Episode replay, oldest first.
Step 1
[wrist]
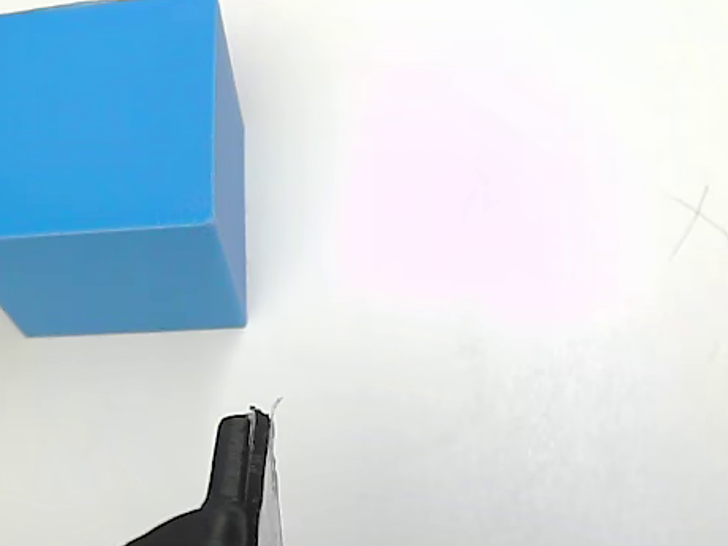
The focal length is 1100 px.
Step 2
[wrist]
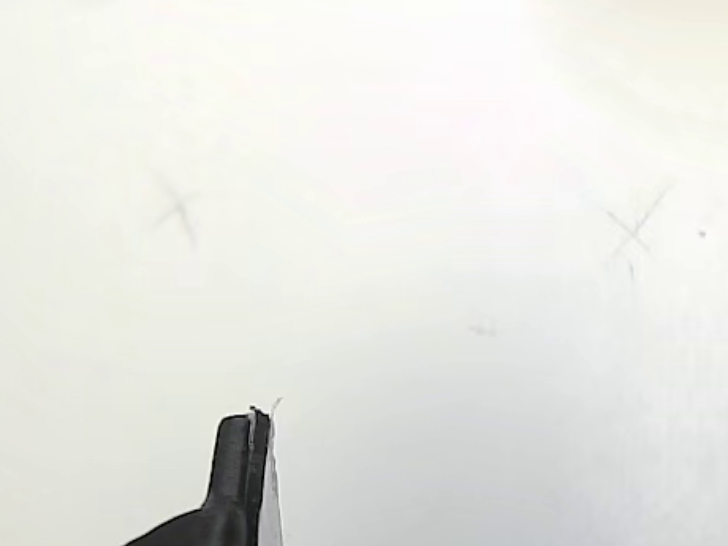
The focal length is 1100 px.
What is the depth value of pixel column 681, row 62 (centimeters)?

24.2 cm

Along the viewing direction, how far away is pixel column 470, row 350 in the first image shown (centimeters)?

22.3 cm

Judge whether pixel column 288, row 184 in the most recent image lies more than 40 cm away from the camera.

nope

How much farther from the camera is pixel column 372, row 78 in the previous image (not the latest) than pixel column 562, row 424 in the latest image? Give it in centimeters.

3.4 cm

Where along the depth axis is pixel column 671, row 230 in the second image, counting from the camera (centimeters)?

22.6 cm

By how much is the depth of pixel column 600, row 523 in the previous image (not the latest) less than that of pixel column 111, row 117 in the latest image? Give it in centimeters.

3.8 cm

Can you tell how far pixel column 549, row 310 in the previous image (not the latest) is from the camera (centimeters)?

22.6 cm

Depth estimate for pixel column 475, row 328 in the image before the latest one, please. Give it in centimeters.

22.4 cm

